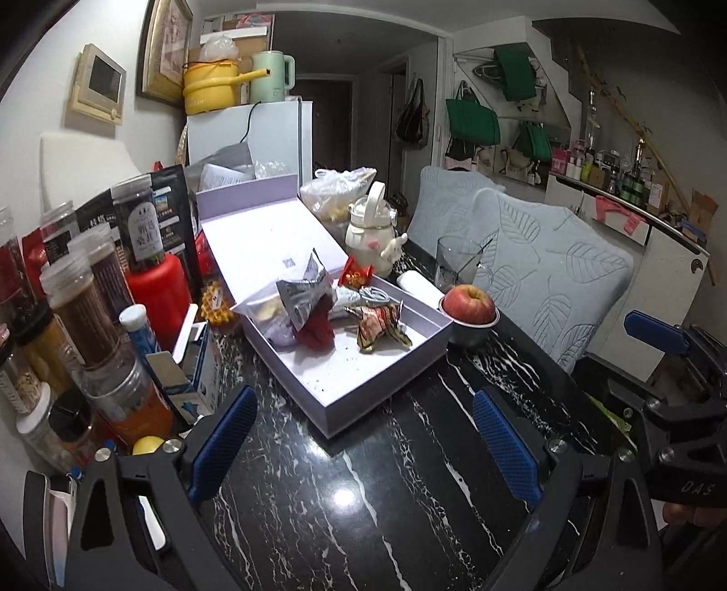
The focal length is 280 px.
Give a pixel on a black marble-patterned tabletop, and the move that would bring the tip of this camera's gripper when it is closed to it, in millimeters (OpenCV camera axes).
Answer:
[364, 500], offset (2, 150, 91)

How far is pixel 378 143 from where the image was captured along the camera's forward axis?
3018 millimetres

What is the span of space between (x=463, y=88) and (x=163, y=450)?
7.840ft

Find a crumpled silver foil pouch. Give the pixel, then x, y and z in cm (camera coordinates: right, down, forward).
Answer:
[302,291], at (-7.5, -2.0, 34.6)

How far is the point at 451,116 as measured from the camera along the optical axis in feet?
5.100

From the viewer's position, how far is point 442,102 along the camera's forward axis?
157.5 cm

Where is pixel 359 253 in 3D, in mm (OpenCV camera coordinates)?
(-5, -102, 519)

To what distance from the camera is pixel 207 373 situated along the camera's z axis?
290mm

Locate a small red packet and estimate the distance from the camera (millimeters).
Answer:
(357, 273), 442 millimeters

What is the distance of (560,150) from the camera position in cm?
122.1

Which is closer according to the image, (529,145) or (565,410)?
(565,410)

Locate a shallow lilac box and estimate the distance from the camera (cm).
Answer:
(364, 387), 28.1 cm

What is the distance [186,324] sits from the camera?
27.8 cm

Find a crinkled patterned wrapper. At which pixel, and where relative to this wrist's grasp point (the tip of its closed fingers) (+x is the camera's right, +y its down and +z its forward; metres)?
(380, 325), offset (0.025, -0.010, 0.249)

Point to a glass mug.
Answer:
[457,264]

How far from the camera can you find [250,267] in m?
0.425

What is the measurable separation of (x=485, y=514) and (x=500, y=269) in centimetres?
53.8

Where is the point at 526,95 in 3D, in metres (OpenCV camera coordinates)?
(1.352, -1.743, 1.489)

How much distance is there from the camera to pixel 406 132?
6.536ft

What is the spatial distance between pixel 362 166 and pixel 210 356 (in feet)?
12.283

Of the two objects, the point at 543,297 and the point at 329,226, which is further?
the point at 329,226

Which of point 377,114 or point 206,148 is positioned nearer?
point 206,148

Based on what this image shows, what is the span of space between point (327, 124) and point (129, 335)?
3985 mm
